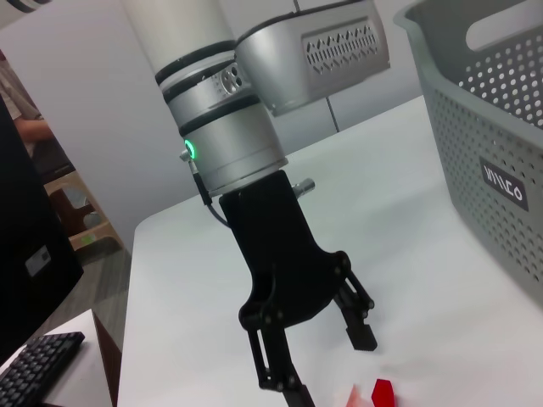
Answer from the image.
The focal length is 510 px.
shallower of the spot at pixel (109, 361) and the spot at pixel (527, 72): spot at pixel (527, 72)
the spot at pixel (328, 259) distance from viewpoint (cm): 33.8
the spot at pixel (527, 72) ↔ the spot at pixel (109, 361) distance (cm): 77.5
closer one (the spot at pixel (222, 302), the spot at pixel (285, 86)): spot at pixel (285, 86)
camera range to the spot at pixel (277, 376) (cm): 30.9
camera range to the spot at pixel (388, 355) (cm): 38.8
